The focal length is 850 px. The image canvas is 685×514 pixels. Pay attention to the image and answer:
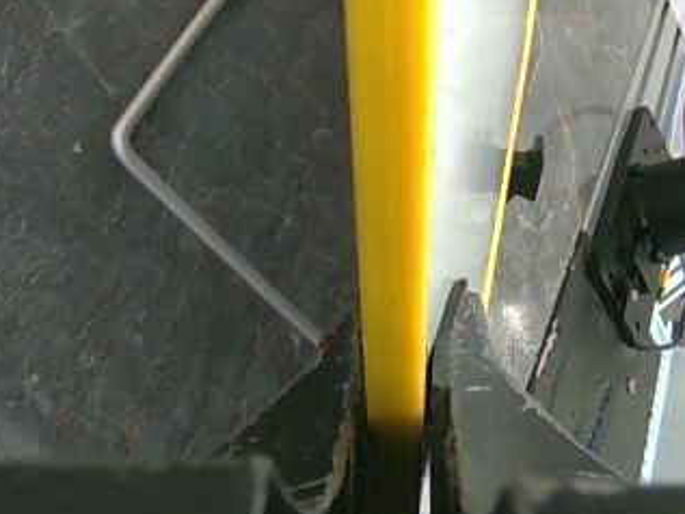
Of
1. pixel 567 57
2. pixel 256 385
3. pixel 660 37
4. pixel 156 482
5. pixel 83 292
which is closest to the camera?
pixel 156 482

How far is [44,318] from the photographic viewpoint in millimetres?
222

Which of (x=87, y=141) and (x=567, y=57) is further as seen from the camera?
(x=567, y=57)

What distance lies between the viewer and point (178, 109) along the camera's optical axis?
10.61 inches

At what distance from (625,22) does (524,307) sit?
0.338m

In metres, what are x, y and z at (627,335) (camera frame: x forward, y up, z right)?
(0.493, -0.047, 0.169)

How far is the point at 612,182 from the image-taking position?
53.8 centimetres

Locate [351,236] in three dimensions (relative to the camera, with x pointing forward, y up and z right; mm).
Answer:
(323, 8, 4)

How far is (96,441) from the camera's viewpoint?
226mm

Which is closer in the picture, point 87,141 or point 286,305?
point 87,141

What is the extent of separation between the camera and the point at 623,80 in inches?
24.05

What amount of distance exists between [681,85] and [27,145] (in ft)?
2.130

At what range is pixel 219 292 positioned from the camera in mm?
268

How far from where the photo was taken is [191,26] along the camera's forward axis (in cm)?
28.0

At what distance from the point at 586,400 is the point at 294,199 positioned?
0.228 meters

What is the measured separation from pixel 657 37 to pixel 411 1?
0.723 metres

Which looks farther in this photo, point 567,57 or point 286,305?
point 567,57

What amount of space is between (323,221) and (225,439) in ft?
0.296

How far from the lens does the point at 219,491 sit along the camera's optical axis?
0.123 ft

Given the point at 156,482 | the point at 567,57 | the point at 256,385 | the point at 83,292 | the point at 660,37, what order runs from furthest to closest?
the point at 660,37, the point at 567,57, the point at 256,385, the point at 83,292, the point at 156,482

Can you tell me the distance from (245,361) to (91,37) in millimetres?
108

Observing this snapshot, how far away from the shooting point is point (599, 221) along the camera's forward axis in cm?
51.0

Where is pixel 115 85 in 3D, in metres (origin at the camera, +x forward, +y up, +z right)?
(0.253, 0.051, -0.066)
